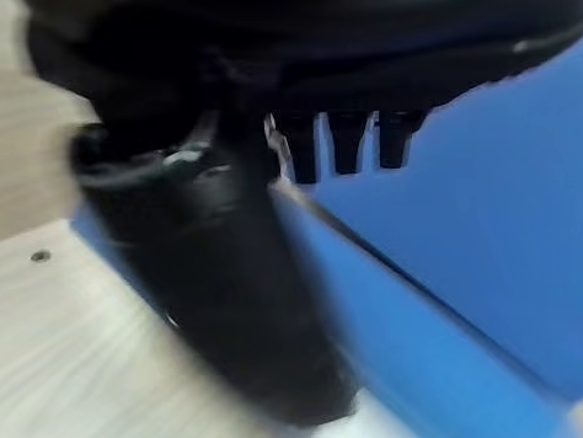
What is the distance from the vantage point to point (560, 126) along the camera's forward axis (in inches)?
6.34

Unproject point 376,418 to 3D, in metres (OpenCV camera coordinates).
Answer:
(0.036, 0.083, 0.157)

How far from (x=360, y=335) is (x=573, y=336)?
117mm

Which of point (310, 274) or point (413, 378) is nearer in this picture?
point (310, 274)

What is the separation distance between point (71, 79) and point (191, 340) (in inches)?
1.94

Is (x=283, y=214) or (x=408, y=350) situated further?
(x=408, y=350)

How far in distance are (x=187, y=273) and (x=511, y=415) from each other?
181mm

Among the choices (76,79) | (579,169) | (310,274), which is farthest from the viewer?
(579,169)

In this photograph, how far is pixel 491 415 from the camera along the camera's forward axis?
0.170m

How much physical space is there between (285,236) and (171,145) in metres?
0.026

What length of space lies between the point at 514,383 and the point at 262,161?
192 mm

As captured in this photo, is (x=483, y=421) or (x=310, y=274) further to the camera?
(x=483, y=421)

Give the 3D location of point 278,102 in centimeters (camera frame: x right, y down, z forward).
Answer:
(-0.2, -1.9, 6.1)

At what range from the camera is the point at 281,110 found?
63 millimetres

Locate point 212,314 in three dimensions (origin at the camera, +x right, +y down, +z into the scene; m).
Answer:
(-0.015, 0.018, 0.071)

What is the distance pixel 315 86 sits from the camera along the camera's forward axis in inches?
2.29

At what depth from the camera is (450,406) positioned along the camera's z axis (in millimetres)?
163

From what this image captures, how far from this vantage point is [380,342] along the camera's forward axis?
0.167 meters

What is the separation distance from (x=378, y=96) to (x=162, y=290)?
50mm

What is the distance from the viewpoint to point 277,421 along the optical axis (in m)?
0.089

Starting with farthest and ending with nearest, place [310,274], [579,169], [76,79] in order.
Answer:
[579,169] > [310,274] > [76,79]

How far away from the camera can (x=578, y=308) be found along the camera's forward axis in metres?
0.183

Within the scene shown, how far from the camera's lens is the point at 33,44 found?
56 millimetres
